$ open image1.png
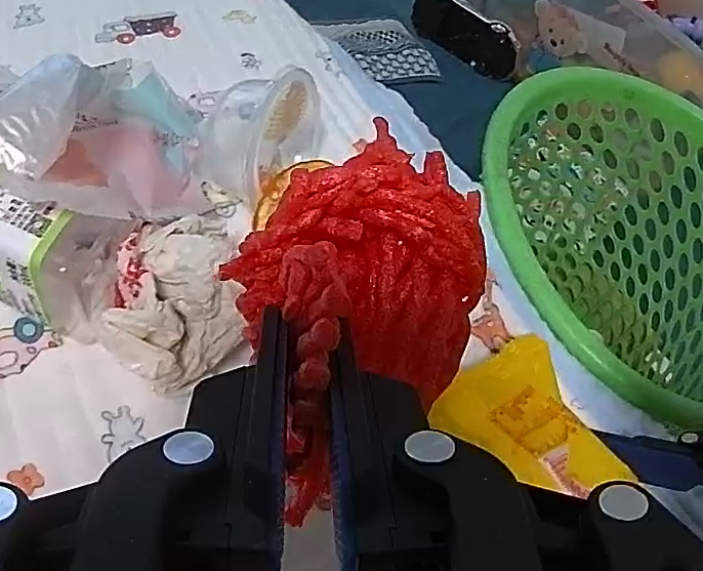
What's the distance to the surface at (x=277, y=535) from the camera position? The depth of the surface at (x=277, y=535) is 7.6 cm.
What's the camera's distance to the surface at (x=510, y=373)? In this image, the depth of the surface at (x=510, y=373) is roughly 24.2 cm.
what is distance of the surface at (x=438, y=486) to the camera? The scene depth at the surface at (x=438, y=486) is 7.9 cm.
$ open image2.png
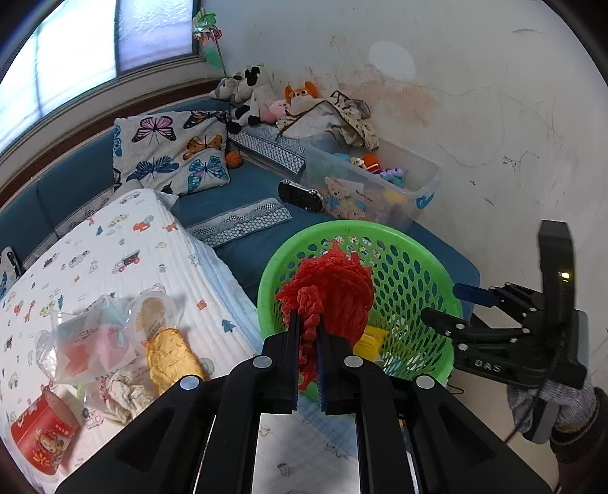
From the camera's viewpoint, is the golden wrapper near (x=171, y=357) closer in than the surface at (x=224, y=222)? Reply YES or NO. YES
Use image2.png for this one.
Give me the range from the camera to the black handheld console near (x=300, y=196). Seen from the camera, the black handheld console near (x=300, y=196) lies at a depth of 81.8 cm.
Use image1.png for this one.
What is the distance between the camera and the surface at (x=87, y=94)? The surface at (x=87, y=94) appears at a camera distance of 21.7 cm.
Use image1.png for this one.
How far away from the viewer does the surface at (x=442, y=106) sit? From where the picture was taken, the surface at (x=442, y=106) is about 83.1 cm away.
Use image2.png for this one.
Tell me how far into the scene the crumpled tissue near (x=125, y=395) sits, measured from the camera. The crumpled tissue near (x=125, y=395) has a depth from the camera of 13.1 cm.
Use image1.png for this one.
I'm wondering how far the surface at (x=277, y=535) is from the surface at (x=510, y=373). The Euclidean distance from the surface at (x=510, y=373) to the surface at (x=277, y=535) measures 18.1 cm.
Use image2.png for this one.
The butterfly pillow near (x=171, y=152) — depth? The butterfly pillow near (x=171, y=152) is at a depth of 85.6 cm.
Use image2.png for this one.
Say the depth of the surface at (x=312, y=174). The distance from the camera to the surface at (x=312, y=174) is 77.8 cm.
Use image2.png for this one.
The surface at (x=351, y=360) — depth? The image puts the surface at (x=351, y=360) at a depth of 7.8 cm.
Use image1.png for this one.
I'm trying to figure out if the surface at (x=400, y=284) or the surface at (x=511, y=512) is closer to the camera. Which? Measured from the camera, the closer of the surface at (x=400, y=284) and the surface at (x=511, y=512) is the surface at (x=511, y=512).
